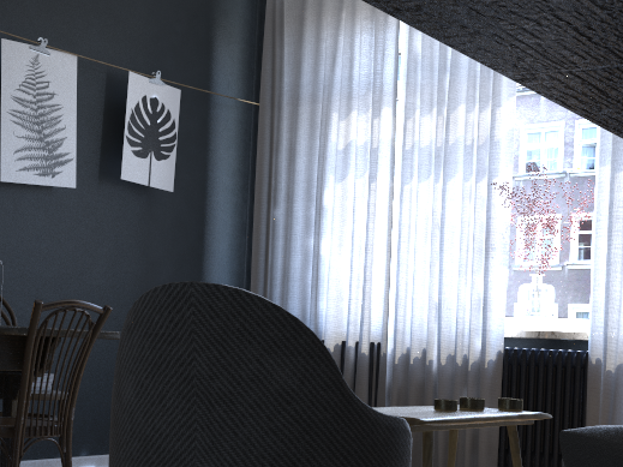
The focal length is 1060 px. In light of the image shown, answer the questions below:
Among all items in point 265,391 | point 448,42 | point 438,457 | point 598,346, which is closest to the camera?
point 448,42

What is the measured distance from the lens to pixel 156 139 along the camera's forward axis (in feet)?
18.9

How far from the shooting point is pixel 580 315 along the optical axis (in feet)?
18.1

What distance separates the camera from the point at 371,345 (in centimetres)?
577

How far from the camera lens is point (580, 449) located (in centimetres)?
169

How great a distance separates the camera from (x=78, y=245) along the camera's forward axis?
5.42 metres

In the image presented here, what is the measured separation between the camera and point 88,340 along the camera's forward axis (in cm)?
351

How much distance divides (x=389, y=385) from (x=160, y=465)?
12.4 ft

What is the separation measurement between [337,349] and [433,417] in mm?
3323

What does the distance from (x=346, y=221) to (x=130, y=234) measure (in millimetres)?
1197

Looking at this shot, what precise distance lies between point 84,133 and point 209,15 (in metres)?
1.26

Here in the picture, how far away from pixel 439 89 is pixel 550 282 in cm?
116

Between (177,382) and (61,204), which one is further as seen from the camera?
(61,204)

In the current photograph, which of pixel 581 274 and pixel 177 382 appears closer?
pixel 177 382

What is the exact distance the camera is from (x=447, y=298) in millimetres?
5485

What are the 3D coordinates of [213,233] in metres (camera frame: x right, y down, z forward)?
(-0.58, 0.00, 6.29)

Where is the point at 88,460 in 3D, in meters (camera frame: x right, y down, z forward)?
(-1.15, 1.17, 5.38)

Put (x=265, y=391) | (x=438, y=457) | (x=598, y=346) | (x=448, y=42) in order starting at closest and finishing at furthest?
1. (x=448, y=42)
2. (x=265, y=391)
3. (x=598, y=346)
4. (x=438, y=457)

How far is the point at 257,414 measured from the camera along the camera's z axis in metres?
1.90

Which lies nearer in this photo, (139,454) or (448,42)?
(448,42)

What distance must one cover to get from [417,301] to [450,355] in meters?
0.34

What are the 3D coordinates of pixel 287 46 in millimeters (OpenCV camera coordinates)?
(-143, -1078, 6298)

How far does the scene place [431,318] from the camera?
5510 mm
